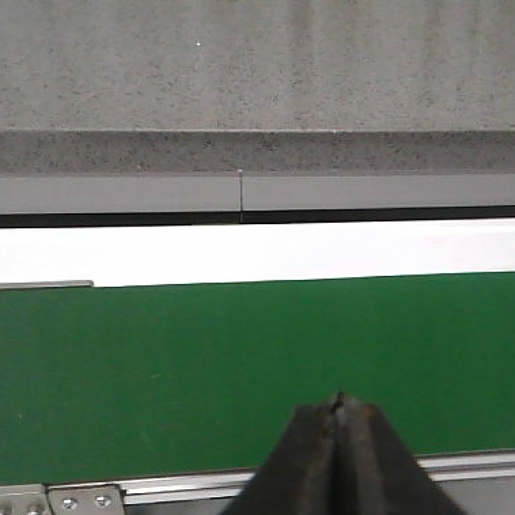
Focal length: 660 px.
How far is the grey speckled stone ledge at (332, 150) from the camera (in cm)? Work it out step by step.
Actual span ≈ 3.4 cm
Endpoints: (332, 132), (332, 170)
Span in the image = 170 - 132 = 38 px
Distance from the camera = focal length × actual span / span in the image = 660 × 3.4 / 38 = 59.1 cm
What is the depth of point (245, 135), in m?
0.552
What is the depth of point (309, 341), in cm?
40.7
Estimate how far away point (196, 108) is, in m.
0.574
